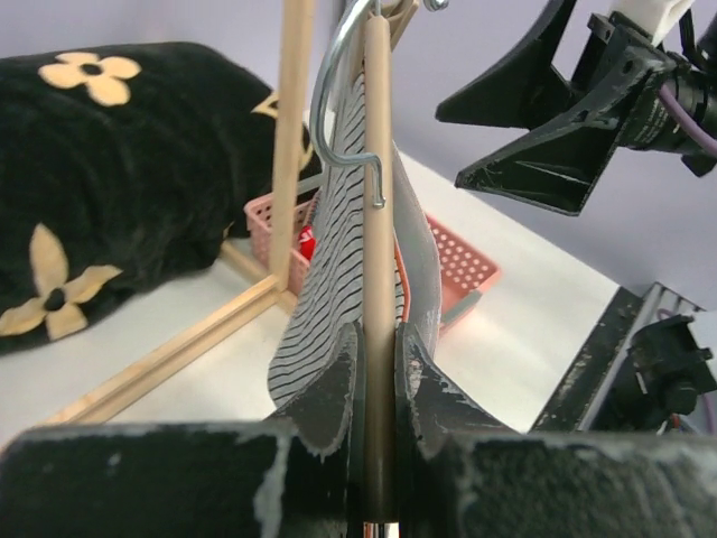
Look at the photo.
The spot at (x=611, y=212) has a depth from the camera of 80cm.
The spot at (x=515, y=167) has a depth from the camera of 29cm.
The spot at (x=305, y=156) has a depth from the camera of 68cm.
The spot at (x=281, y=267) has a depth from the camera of 59cm.
